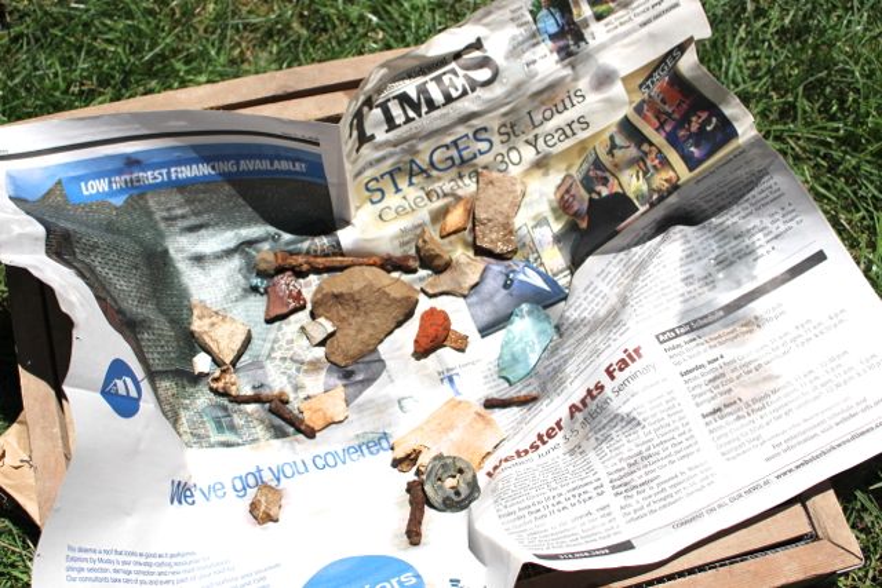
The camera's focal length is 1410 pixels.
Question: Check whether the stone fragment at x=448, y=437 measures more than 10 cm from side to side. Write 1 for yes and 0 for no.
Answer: 0

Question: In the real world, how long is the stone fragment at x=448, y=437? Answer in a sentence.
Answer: I'd put the stone fragment at x=448, y=437 at 6.9 cm.

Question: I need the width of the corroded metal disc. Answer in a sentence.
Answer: My estimate is 3.7 cm.

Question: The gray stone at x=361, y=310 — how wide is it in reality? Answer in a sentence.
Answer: I'd estimate 6.4 cm.

